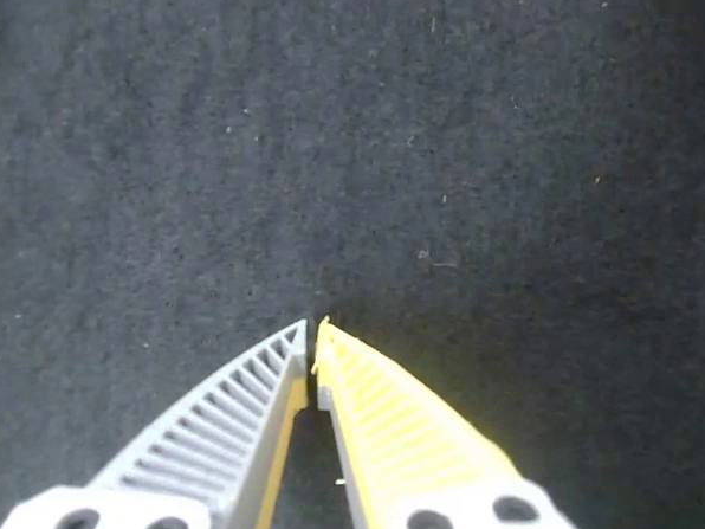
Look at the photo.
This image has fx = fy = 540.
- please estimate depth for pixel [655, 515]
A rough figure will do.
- About 13 cm.
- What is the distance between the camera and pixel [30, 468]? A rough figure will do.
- The depth is 14 cm.
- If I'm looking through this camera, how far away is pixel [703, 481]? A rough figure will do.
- About 13 cm from the camera.
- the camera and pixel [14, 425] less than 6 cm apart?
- No
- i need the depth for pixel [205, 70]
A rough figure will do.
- About 14 cm.
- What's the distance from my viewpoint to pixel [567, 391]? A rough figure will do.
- 13 cm.
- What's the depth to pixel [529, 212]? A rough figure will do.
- Roughly 13 cm from the viewpoint.
